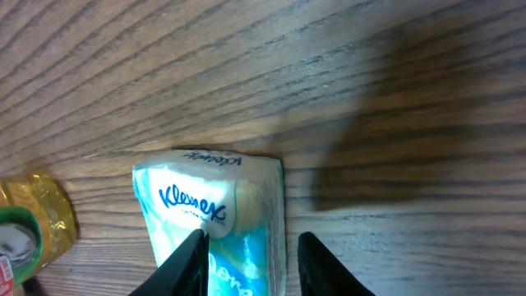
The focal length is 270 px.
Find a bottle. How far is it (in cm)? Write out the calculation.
Position in the image: (39, 233)
Edges: (39, 173), (39, 270)
Size in pixels = 270 − 173 = 97 px
Actual size ≈ 5.7 cm
Depth = focal length × actual size / size in pixels = 270 × 5.7 / 97 = 15.9 cm
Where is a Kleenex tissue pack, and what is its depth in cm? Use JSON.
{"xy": [209, 190], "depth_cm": 9.0}
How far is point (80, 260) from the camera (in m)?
0.183
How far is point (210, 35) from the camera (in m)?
0.096
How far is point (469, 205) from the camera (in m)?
0.087
